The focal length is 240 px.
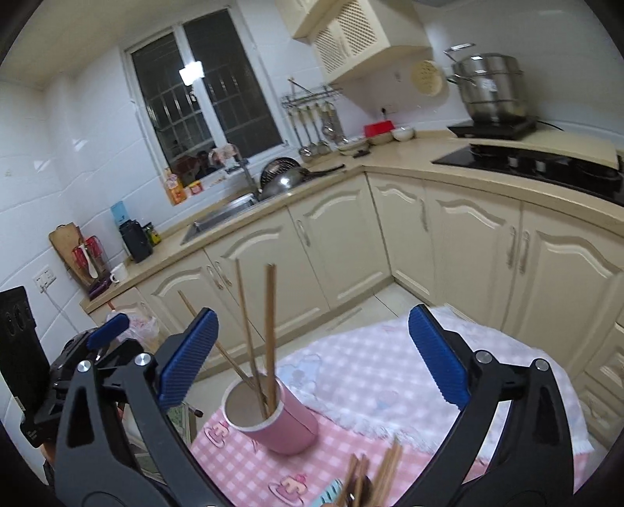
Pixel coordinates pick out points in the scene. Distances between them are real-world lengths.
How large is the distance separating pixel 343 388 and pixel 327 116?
5.453 feet

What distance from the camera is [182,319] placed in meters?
1.062

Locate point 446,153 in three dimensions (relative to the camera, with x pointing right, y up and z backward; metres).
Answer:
(0.555, 0.366, -0.856)

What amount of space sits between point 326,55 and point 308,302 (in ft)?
5.185

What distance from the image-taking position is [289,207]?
1089 mm

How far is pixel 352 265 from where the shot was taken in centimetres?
131.5

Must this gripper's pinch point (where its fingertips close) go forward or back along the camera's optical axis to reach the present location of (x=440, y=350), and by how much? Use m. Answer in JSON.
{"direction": "back", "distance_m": 0.051}

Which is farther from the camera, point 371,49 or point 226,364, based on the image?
point 226,364

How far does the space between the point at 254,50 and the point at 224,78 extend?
304mm

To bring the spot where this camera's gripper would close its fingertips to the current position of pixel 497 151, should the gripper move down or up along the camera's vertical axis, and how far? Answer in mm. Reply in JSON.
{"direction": "up", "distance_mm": 332}

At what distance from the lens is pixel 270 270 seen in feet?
0.816

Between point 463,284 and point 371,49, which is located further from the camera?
point 371,49

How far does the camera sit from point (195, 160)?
1.449 meters

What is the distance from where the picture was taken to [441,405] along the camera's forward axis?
0.713ft

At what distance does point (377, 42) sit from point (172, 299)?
5.284ft

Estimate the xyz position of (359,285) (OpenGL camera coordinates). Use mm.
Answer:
(267, -266, -1381)

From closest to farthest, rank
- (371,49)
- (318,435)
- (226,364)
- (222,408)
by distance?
(222,408) → (318,435) → (371,49) → (226,364)

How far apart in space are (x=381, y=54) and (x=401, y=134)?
22.71 inches

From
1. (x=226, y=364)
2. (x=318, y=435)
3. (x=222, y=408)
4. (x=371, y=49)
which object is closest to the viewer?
(x=222, y=408)

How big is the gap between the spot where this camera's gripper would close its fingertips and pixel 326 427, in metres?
0.247

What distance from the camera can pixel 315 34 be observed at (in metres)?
1.207

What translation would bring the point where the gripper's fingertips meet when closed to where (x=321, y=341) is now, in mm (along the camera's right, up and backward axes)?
(13, -142, -270)

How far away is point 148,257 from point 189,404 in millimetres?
871

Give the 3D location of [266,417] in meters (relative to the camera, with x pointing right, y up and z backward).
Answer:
(-0.057, -0.214, -0.228)

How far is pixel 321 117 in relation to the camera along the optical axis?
60.86 inches

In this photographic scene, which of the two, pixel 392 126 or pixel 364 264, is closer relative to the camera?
pixel 364 264

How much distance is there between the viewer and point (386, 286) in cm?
146.6
